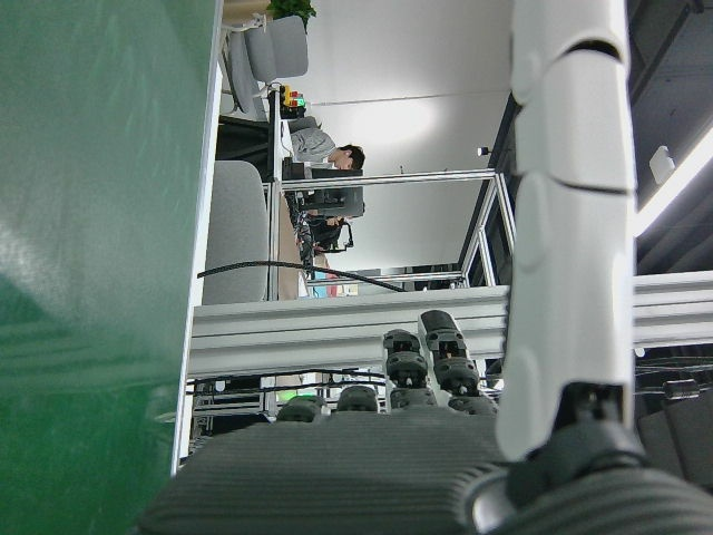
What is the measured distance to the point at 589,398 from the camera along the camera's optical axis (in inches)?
2.48

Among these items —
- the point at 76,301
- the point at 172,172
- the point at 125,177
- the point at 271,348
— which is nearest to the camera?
the point at 76,301

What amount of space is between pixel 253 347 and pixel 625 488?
43.2 centimetres

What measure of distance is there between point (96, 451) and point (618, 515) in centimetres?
19.7

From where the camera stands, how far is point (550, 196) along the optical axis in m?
0.069

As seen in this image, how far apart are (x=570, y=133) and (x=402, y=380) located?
0.150 meters

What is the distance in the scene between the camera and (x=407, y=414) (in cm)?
9.5

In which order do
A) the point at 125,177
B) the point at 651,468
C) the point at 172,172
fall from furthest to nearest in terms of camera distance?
the point at 172,172 > the point at 125,177 > the point at 651,468

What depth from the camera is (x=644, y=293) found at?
1.587 ft

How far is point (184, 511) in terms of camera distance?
73mm

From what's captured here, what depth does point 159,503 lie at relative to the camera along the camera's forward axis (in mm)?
74

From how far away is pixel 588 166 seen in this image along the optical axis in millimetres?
67

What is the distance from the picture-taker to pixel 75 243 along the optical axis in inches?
7.71

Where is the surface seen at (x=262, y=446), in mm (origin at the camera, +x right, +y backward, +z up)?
(-16, -85, -29)

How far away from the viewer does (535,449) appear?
6.6 cm

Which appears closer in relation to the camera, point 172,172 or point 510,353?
point 510,353

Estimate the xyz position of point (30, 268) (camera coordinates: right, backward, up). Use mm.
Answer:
(-104, -164, 1)

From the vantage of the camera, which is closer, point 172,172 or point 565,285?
point 565,285

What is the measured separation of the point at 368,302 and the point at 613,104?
0.408 metres

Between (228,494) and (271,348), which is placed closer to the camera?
(228,494)

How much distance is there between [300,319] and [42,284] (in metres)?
0.311

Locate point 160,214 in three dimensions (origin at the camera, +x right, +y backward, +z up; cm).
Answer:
(-11.0, -28.8, 3.2)

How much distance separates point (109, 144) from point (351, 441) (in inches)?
8.00
